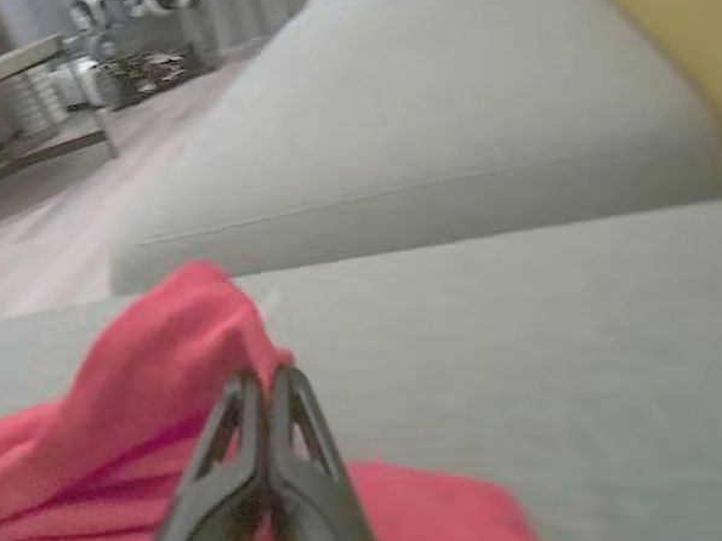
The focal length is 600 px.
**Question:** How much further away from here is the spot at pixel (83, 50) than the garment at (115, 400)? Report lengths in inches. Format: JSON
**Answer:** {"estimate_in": 125.4}

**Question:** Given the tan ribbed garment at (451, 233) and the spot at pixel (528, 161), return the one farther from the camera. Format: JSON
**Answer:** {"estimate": null}

